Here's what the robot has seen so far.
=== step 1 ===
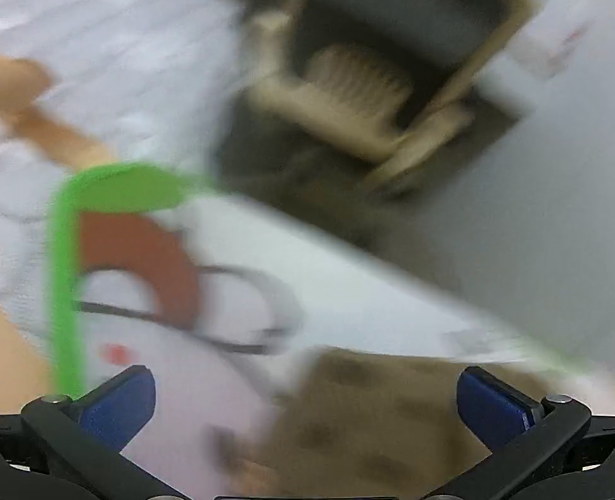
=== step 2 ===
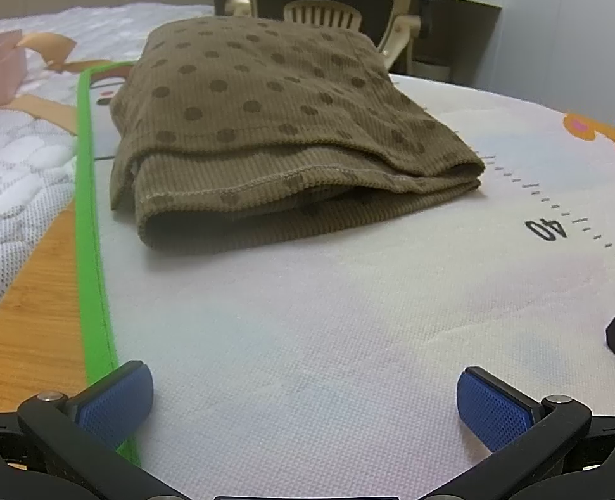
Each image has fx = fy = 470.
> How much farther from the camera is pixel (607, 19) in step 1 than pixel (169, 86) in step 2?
90.3 cm
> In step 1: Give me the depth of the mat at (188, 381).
approximately 19.9 cm
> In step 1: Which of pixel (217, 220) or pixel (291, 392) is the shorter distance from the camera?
pixel (291, 392)
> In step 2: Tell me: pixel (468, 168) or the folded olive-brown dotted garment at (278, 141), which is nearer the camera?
the folded olive-brown dotted garment at (278, 141)
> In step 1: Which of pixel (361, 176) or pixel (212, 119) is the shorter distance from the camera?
pixel (212, 119)
